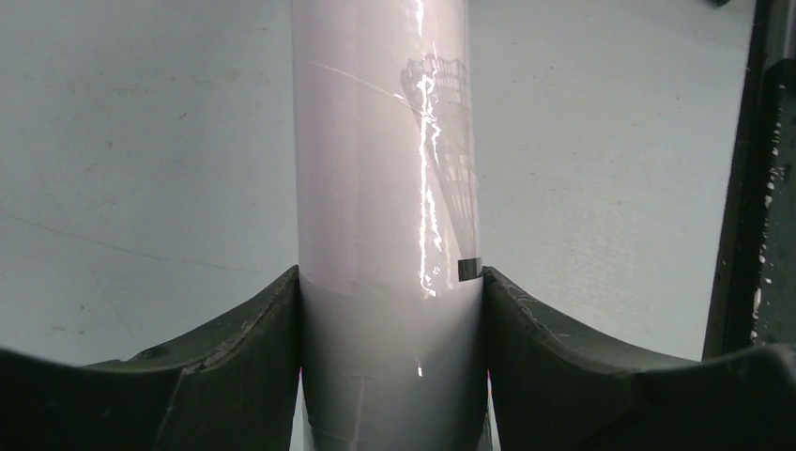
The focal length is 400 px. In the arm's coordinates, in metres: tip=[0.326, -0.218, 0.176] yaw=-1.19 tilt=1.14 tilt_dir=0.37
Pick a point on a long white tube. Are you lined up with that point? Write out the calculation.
Long white tube: pixel (388, 218)
Spot straight below the gripper: (395, 275)
Gap right in the image ≈ -0.003 m
Gap up in the image ≈ 0.010 m
Image right, in the arm's axes = (cos(yaw), sin(yaw)) = (cos(-1.19), sin(-1.19)) = (0.372, -0.928)
Image up, in the arm's axes = (-sin(yaw), cos(yaw)) = (0.928, 0.372)
Move = gap right × image right + gap up × image up = -0.003 × (0.372, -0.928) + 0.010 × (0.928, 0.372) = (0.008, 0.007) m
Target = tip + move = (0.326, -0.218) + (0.008, 0.007) = (0.334, -0.211) m
Distance to move = √(0.008² + 0.007²) = 0.011 m
Lined up (within 0.02 m)? 0.011 < 0.02, so yes
